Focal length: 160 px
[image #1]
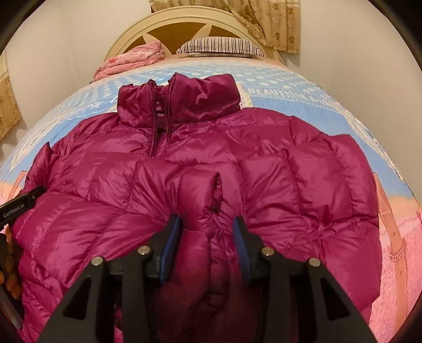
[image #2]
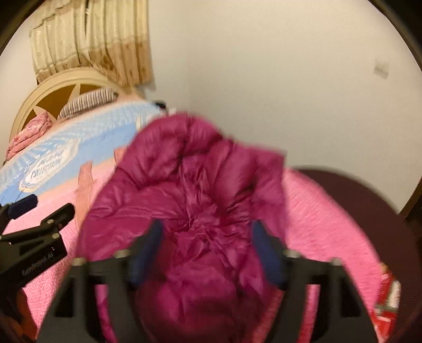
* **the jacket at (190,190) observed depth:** 17.9 centimetres
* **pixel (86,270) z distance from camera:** 5.4 centimetres
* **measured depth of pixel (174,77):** 173.1 centimetres
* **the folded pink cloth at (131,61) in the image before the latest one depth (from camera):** 87.5 centimetres
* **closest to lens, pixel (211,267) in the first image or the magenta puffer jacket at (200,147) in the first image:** pixel (211,267) in the first image
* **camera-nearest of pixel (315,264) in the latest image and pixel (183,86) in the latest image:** pixel (315,264) in the latest image
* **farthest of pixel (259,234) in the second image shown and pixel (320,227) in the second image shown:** pixel (320,227) in the second image shown
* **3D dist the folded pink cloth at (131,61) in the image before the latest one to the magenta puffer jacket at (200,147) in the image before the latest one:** 124.8 centimetres
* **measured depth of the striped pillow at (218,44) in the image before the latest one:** 88.7 centimetres
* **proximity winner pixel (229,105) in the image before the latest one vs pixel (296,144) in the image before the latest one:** pixel (296,144) in the image before the latest one
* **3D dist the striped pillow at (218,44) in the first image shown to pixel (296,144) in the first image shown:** 121.2 centimetres
